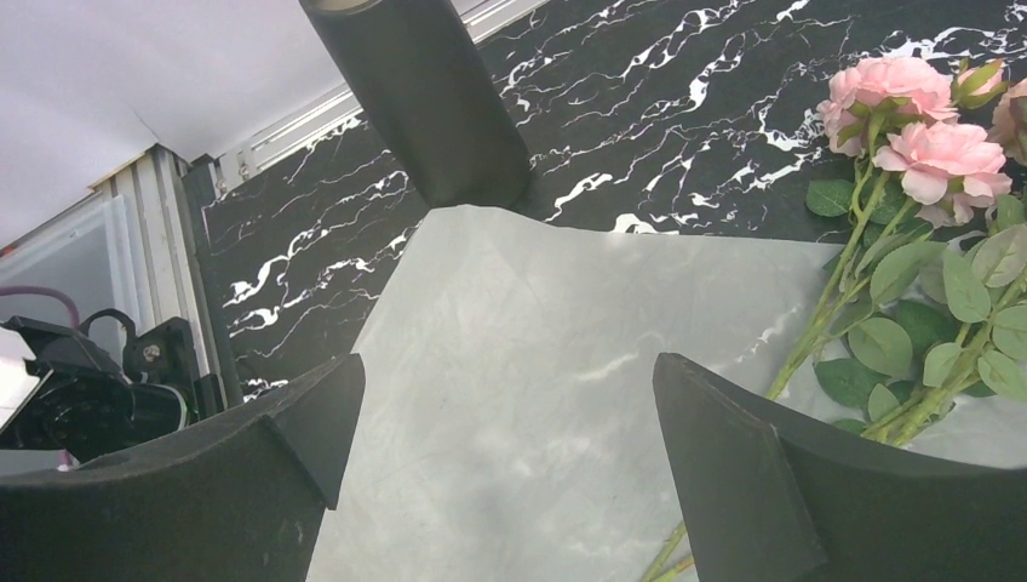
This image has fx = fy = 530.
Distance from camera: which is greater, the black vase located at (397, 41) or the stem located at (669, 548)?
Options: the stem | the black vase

the stem

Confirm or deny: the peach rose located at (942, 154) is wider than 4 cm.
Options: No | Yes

Yes

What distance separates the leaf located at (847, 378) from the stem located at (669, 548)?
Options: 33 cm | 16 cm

16 cm

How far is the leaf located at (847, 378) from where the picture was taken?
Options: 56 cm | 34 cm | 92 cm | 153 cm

34 cm

